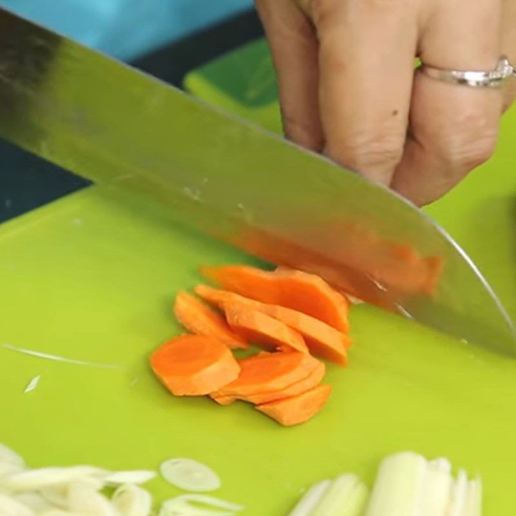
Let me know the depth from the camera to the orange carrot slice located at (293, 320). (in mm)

334 mm

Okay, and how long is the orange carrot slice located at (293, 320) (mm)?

36 mm

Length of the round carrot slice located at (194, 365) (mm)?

19 mm

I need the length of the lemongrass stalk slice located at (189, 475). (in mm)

13 mm

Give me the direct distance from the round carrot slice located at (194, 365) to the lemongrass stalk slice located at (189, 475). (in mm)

25 mm

